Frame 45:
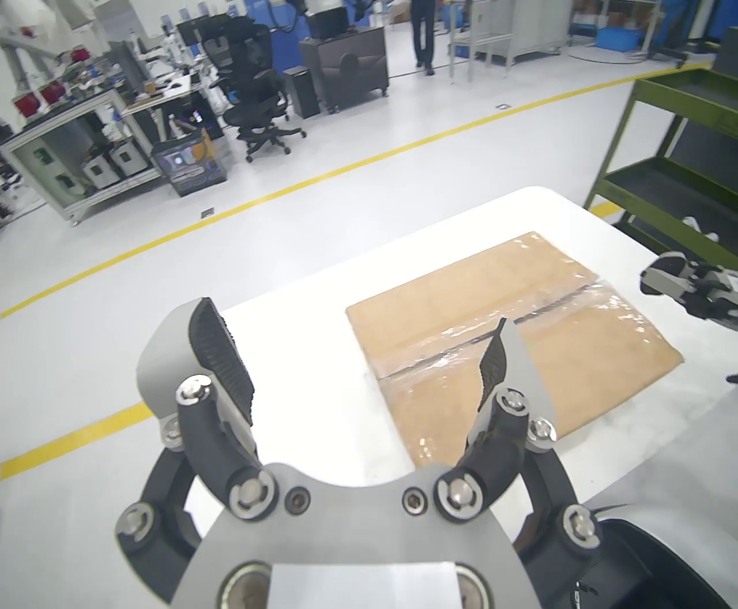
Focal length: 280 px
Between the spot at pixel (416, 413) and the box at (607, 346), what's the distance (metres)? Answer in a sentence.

My estimate is 0.22 m.

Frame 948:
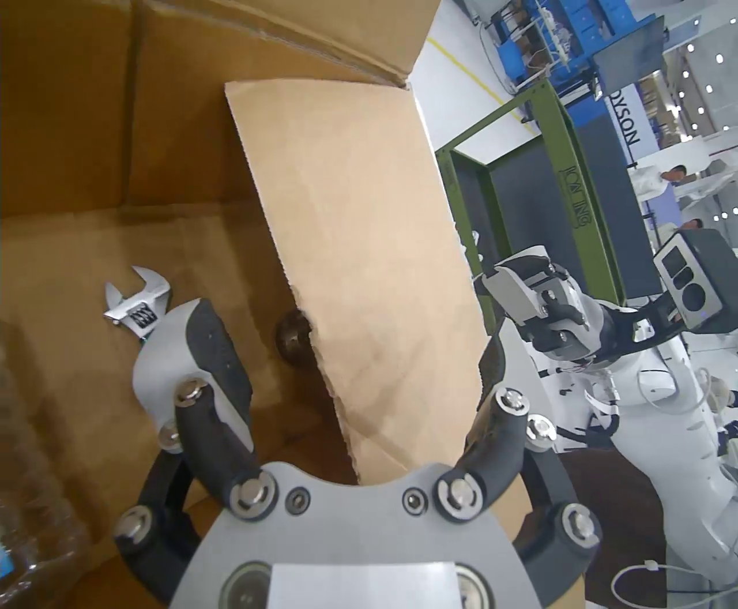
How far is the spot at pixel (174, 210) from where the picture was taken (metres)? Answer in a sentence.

It's roughly 0.21 m from the lens.

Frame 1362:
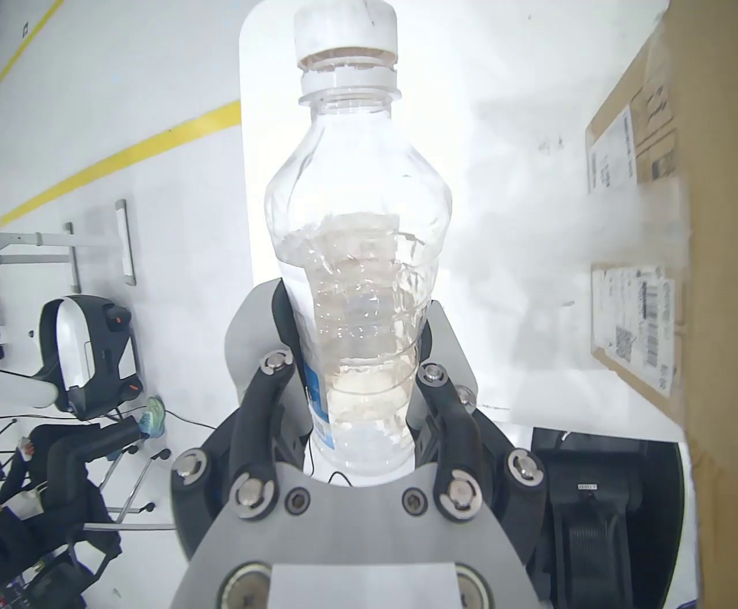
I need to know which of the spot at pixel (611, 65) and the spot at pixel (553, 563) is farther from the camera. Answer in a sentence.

The spot at pixel (553, 563), it's more distant.

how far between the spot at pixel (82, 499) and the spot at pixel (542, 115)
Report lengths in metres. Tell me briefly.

About 2.09 m, straight-line.

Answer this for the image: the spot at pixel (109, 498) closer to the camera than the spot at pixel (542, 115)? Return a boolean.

False

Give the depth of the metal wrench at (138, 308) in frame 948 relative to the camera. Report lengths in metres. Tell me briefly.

Looks like 0.19 m.

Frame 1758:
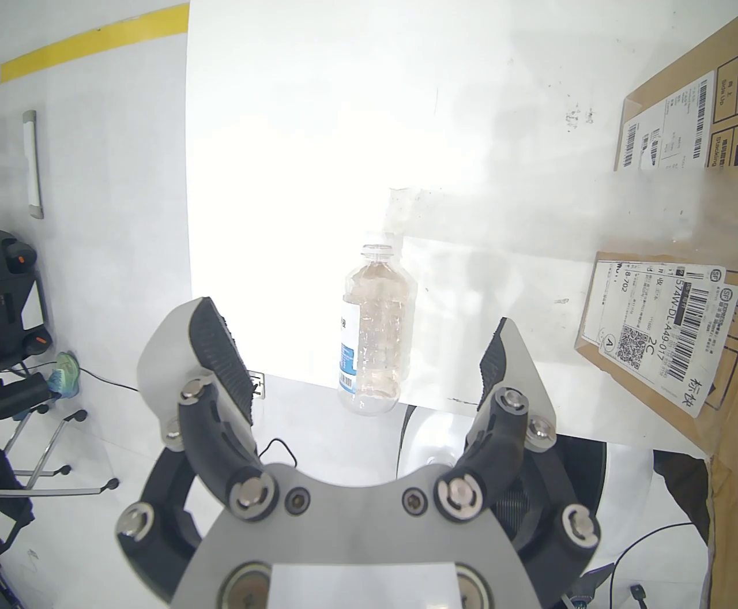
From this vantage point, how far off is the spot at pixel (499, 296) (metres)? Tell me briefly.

Approximately 0.28 m.

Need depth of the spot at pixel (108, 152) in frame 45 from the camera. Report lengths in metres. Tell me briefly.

Roughly 2.34 m from the viewpoint.

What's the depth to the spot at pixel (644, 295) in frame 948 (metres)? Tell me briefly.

Estimated at 0.98 m.

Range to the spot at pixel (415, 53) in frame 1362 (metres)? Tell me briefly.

Roughly 0.31 m.

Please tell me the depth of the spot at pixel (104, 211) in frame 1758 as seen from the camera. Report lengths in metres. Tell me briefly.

Around 1.06 m.

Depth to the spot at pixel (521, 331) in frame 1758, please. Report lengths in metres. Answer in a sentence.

The spot at pixel (521, 331) in frame 1758 sits about 0.28 m away.

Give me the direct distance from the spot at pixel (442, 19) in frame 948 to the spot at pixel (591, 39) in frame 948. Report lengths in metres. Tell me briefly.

About 2.44 m.

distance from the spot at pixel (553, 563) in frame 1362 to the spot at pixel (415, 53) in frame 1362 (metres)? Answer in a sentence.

My estimate is 1.04 m.

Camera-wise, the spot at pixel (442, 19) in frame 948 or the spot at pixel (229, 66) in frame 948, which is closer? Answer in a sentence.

The spot at pixel (229, 66) in frame 948 is closest.

